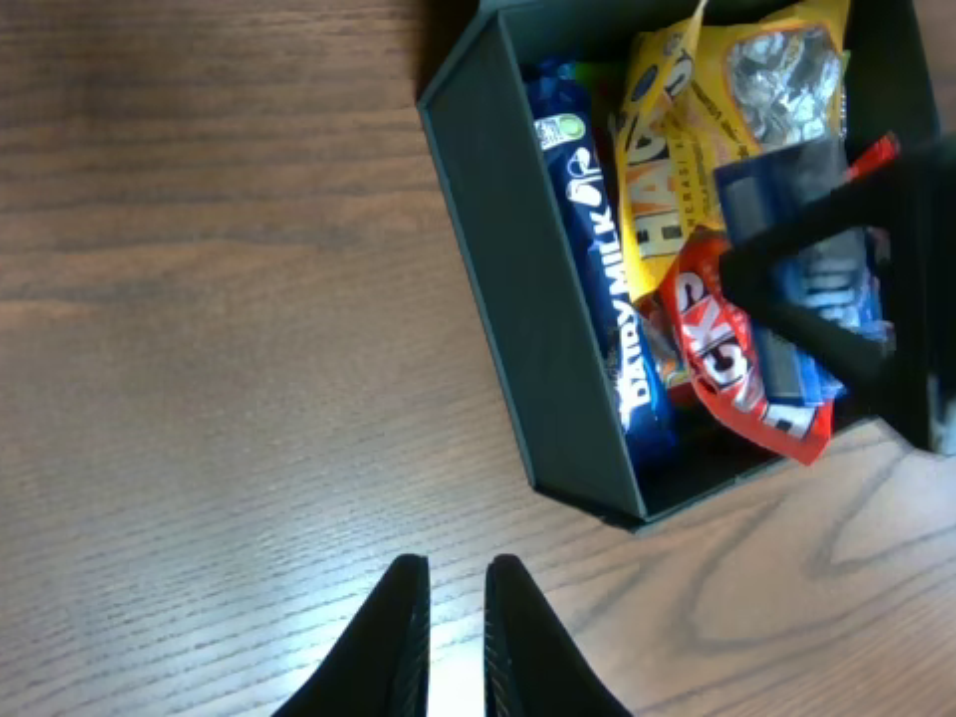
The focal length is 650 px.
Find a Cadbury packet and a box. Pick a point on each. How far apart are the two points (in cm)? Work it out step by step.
Cadbury packet: at (556, 96), depth ≈ 24.4 cm
Box: at (477, 116), depth ≈ 24.0 cm
Difference in the image plane ≈ 3.2 cm
Depth difference = 24.4 − 24.0 = 0.4 cm
Total distance = √(difference in the image plane² + depth difference²) = √(3.2² + 0.4²) = 3.2 cm
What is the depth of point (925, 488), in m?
0.380
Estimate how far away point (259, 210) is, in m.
0.259
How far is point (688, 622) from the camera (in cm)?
32.4
